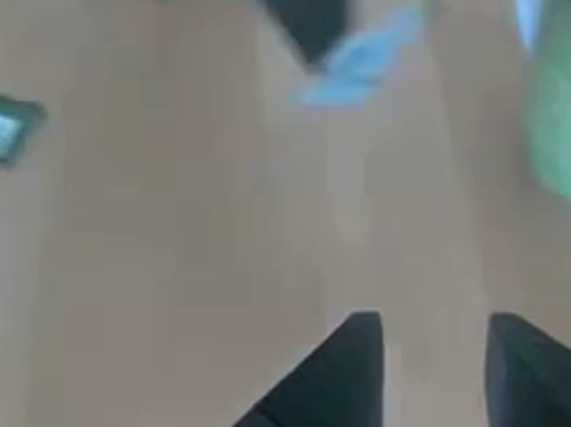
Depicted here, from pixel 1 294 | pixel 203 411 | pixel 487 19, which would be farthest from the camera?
pixel 487 19

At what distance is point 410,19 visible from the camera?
433 millimetres

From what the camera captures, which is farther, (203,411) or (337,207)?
(337,207)

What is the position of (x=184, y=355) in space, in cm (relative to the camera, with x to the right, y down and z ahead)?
(-3.9, 5.7, 30.7)

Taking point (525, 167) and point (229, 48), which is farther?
point (229, 48)

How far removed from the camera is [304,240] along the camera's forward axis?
341mm

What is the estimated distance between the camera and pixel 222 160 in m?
0.37

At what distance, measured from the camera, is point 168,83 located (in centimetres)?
39.8

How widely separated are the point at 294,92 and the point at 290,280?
113 millimetres

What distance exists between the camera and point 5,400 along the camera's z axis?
0.30 meters

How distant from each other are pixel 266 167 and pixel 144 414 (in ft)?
0.43

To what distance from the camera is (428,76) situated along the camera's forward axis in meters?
0.41

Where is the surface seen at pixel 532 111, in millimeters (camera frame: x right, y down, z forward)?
(112, -47, 339)

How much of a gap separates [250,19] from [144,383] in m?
0.22

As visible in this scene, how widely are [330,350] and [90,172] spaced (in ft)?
0.94

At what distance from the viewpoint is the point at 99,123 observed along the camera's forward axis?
38.2 cm

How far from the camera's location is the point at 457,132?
1.250ft
